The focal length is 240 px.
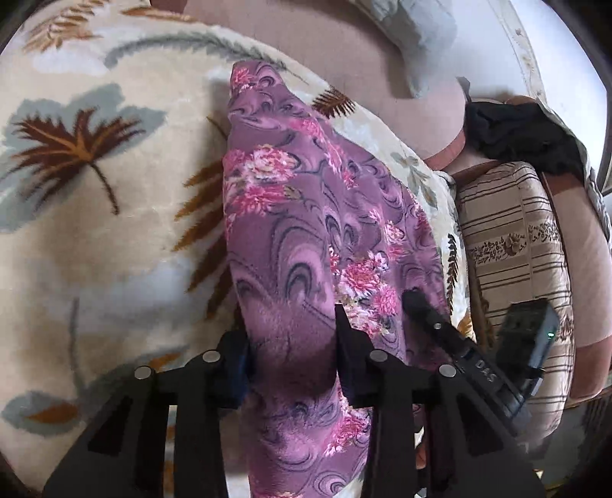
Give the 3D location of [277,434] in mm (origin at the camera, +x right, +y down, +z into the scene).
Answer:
(-8, 77, 77)

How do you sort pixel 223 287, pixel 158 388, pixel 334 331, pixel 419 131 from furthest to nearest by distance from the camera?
pixel 419 131
pixel 223 287
pixel 334 331
pixel 158 388

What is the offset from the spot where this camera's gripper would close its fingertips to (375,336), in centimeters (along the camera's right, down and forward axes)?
(5.1, 2.0, 0.6)

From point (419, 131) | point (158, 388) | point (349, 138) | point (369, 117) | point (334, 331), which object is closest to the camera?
point (158, 388)

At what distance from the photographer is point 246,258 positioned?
0.347 ft

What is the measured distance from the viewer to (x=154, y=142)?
0.134m

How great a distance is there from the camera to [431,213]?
15.72 inches

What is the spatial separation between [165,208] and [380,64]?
1.358ft

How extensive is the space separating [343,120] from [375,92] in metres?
0.150

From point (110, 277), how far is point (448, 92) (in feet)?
2.093

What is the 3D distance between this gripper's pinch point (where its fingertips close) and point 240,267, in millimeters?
44

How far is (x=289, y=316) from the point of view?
0.323 feet

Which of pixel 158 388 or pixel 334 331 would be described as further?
pixel 334 331

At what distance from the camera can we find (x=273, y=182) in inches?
4.69

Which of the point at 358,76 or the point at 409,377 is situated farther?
the point at 358,76

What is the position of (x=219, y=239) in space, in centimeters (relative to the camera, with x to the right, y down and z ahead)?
(-5.1, -0.8, 15.5)

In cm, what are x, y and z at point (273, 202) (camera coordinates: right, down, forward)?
(-1.1, -2.3, 11.4)

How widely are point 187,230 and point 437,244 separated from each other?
0.407m

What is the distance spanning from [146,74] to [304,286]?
0.768ft

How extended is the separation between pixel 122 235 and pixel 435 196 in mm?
530

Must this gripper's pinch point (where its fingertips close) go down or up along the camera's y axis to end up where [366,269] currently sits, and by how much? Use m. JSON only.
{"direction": "up", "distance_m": 0.022}

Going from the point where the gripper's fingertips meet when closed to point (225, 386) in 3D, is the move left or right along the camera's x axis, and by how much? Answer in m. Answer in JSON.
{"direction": "left", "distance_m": 0.023}

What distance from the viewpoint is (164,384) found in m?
0.066

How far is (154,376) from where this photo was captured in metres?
0.066

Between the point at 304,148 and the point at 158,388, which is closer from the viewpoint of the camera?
the point at 158,388

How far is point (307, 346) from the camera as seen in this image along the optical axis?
9.6 cm

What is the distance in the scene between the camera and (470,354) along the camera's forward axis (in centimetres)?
12.6
